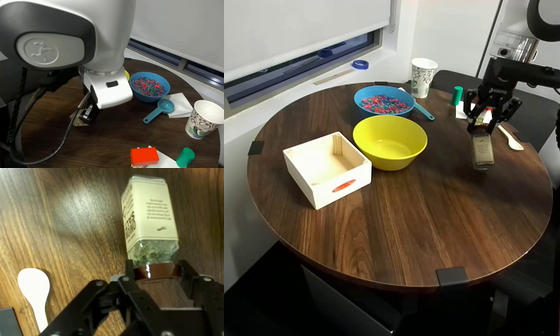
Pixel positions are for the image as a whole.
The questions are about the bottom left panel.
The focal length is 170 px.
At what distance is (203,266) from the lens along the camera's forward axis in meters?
0.236

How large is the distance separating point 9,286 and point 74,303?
0.179 meters

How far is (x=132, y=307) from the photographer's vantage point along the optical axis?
0.093 metres

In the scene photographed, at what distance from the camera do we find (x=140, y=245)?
14.8cm

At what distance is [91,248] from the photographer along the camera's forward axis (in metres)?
0.227

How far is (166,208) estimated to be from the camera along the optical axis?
0.161 meters

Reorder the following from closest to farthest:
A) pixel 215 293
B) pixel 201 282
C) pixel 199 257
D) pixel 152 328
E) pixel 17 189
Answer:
pixel 152 328, pixel 215 293, pixel 201 282, pixel 17 189, pixel 199 257

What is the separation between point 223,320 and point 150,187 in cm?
13.2

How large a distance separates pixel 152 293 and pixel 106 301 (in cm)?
14.5

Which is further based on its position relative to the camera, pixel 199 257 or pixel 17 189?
pixel 199 257

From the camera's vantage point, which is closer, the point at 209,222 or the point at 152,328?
the point at 152,328

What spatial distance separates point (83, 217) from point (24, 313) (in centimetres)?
15.5

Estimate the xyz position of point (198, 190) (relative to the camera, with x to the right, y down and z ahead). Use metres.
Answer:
(0.112, -0.079, 0.214)

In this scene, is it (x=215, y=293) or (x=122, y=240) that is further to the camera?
(x=122, y=240)

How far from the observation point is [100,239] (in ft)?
0.738

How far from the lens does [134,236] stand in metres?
0.156

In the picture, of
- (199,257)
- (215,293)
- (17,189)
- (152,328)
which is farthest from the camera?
(199,257)

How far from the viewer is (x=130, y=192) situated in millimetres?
168

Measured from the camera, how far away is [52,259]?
229 millimetres

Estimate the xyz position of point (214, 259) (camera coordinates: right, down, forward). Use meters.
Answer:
(0.145, 0.011, 0.234)

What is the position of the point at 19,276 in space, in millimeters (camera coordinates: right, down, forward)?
(-116, 31, 225)

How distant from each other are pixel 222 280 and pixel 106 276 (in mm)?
170
